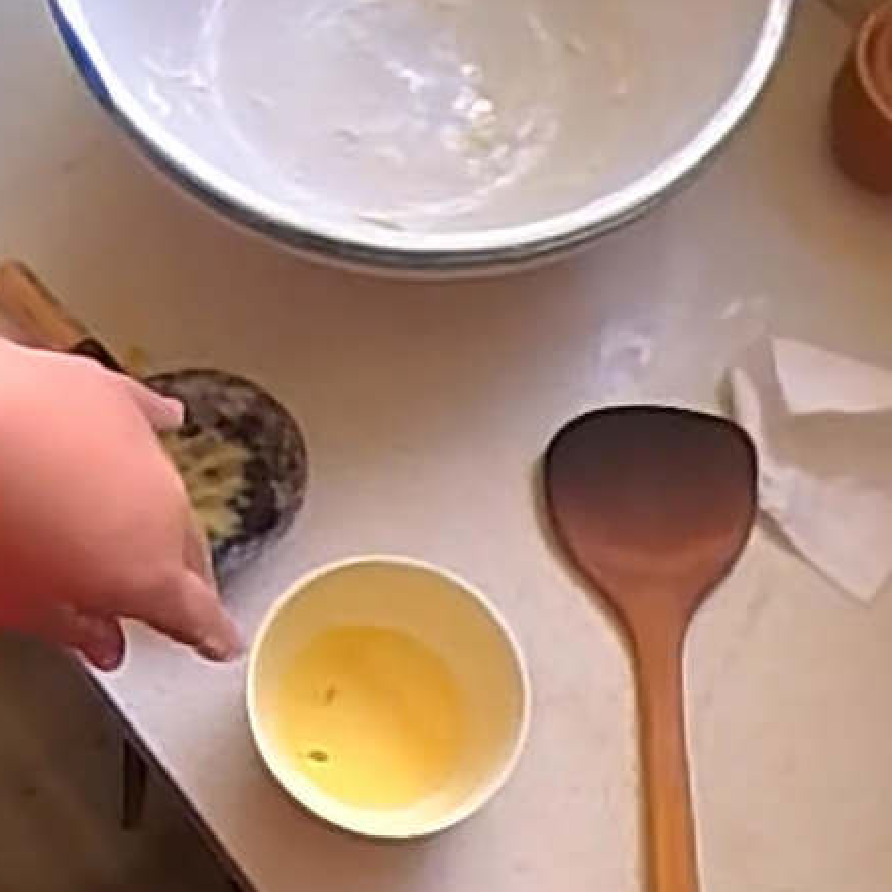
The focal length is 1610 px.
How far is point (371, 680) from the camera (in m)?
0.652
